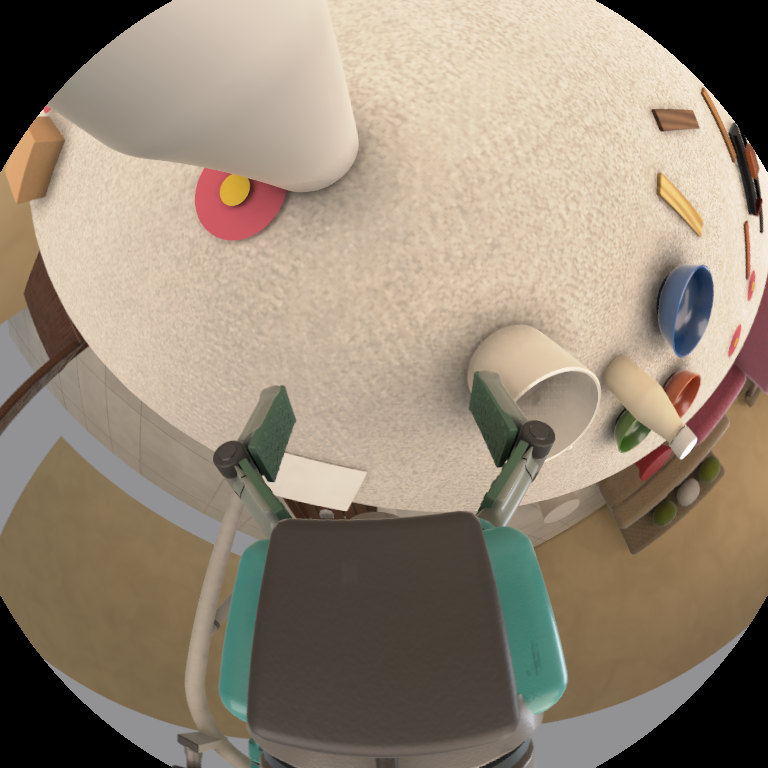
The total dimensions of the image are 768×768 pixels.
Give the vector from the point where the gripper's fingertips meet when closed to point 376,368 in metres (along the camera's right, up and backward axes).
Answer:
(-0.004, 0.019, -0.077)

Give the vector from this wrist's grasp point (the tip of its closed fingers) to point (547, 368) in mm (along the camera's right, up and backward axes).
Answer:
(97, 16, 3)

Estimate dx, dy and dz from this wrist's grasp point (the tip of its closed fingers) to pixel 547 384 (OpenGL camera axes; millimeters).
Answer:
(152, 6, -74)

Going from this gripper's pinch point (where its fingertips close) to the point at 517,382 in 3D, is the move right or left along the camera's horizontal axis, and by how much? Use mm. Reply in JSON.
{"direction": "right", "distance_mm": 81}

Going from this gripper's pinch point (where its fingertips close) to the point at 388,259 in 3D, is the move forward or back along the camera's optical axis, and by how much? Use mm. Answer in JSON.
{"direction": "forward", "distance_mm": 29}

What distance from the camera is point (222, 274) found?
16.2 cm

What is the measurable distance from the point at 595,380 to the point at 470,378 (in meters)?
0.098

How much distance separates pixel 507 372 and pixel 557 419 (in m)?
0.085

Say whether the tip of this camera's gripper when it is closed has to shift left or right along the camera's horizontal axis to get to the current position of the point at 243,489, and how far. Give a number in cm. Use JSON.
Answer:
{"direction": "left", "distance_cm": 5.0}

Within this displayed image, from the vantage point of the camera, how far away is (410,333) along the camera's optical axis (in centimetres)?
19.6

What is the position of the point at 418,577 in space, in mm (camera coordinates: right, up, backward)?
(4, -24, -26)

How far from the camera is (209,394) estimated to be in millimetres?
223

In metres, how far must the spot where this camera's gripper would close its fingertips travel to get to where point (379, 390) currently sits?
0.089

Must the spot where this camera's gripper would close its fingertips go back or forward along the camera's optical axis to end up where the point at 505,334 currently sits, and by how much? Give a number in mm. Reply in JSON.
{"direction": "forward", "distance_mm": 46}

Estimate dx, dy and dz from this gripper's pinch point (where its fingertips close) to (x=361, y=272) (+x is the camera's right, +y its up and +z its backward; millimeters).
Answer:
(-14, 83, -33)

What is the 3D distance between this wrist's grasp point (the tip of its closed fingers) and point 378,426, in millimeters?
118

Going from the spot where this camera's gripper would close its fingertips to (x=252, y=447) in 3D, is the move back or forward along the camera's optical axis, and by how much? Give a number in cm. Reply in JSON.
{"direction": "back", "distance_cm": 4.3}

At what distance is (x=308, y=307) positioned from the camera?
182 mm

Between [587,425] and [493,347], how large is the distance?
9.8cm

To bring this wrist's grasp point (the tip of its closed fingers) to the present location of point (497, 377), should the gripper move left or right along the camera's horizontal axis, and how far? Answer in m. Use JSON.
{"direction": "right", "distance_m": 0.057}
